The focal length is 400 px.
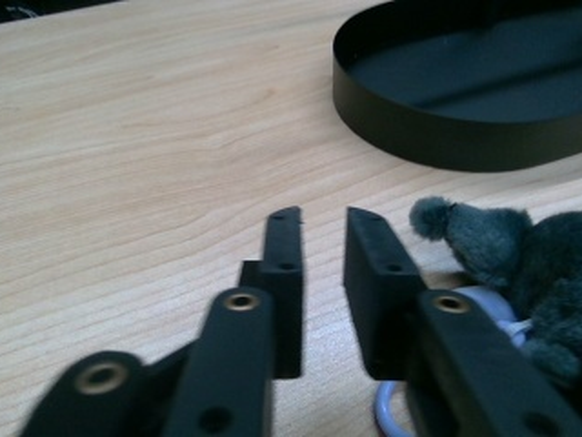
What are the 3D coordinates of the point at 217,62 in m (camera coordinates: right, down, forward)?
(-0.055, -0.115, 0.291)

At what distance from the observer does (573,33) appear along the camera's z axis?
11.11 inches

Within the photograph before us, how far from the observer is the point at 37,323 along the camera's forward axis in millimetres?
156

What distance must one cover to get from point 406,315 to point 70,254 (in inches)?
6.32

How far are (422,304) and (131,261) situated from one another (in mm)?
140

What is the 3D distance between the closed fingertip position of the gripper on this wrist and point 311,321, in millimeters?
49

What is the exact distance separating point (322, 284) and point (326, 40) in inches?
8.53

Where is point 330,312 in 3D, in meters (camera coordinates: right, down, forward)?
(0.015, 0.036, 0.152)

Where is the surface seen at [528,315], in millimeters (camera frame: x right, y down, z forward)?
(73, 30, 122)

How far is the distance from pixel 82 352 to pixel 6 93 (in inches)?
9.10

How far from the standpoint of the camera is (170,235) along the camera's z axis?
0.183 metres

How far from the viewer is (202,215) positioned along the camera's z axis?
0.624 ft

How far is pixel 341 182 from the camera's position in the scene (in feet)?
0.653

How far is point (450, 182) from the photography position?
0.195 metres

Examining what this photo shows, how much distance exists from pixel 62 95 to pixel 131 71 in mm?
51

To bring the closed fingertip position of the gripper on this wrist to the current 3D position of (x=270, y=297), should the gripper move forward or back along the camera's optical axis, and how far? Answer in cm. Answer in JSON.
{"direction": "back", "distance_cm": 4.1}

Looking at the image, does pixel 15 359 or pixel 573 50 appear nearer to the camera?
pixel 15 359

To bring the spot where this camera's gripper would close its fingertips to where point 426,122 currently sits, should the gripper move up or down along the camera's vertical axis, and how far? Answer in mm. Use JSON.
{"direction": "up", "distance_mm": 53}

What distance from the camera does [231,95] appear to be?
260 millimetres

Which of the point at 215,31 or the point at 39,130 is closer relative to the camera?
the point at 39,130

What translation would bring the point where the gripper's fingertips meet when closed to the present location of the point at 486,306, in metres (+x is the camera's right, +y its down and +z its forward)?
(0.058, 0.022, 0.020)

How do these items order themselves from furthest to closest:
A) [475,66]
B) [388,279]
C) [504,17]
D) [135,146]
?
[504,17] → [475,66] → [135,146] → [388,279]

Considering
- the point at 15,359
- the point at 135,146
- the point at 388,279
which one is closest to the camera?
the point at 388,279

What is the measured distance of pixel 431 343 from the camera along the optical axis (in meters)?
0.065

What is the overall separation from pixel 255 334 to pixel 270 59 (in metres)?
0.264

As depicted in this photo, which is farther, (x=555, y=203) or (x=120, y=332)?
(x=555, y=203)

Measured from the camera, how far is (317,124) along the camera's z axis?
0.763ft
